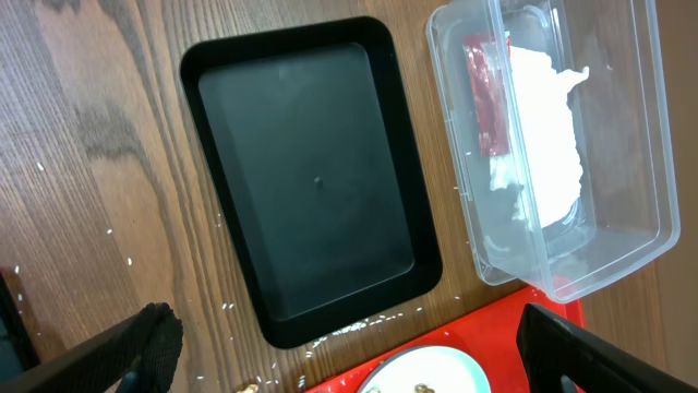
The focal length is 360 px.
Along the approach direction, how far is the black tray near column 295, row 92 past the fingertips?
About 11.1 inches along the axis.

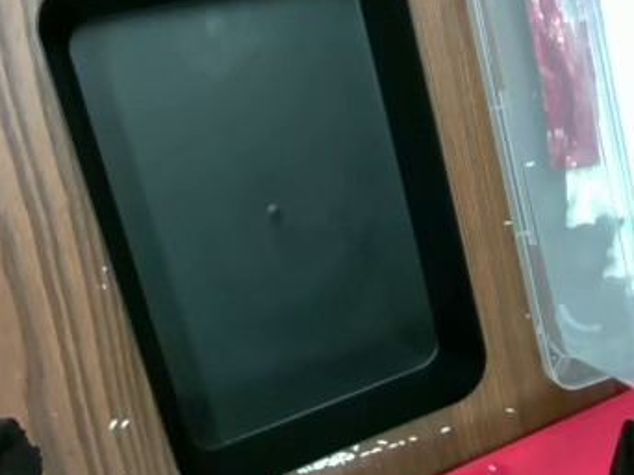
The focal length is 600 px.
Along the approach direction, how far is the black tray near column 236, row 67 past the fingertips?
About 11.0 inches along the axis.

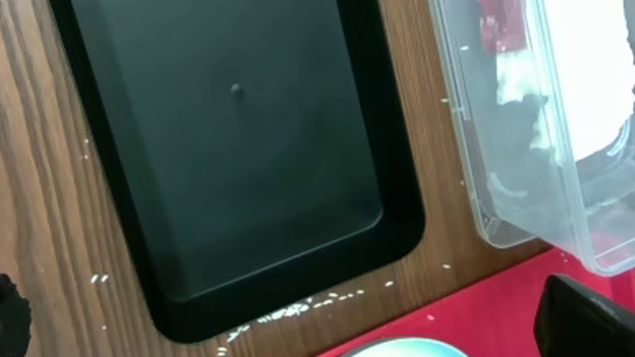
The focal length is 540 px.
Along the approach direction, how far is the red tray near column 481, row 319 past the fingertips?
About 9.4 inches along the axis.

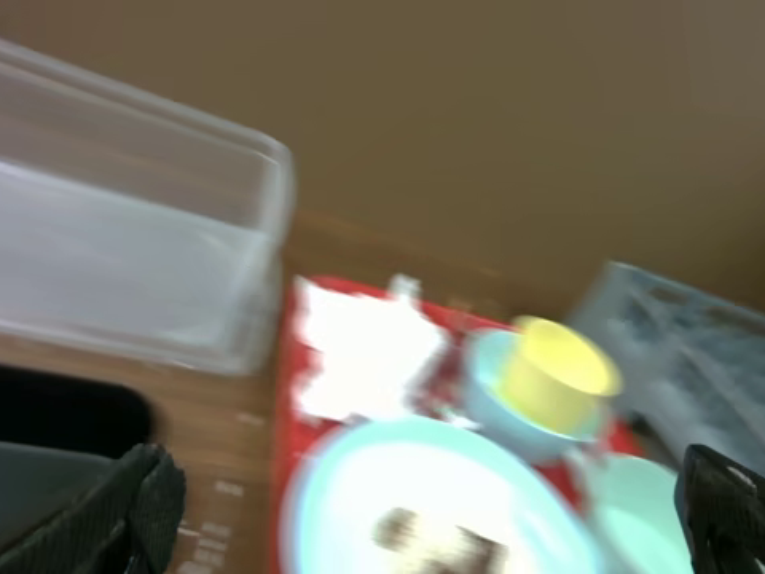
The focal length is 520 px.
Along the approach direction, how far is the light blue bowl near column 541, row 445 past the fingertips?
About 8.1 inches along the axis.

